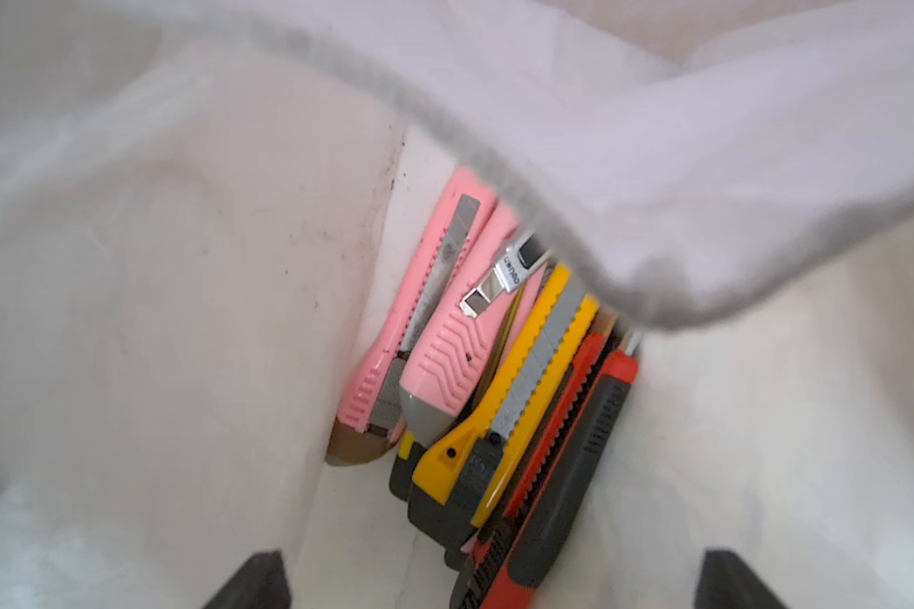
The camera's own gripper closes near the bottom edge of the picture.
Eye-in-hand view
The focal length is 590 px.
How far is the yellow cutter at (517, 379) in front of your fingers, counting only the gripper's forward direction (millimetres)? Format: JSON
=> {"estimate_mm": 139}
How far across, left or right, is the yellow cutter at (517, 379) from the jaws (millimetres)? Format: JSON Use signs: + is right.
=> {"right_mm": 9}
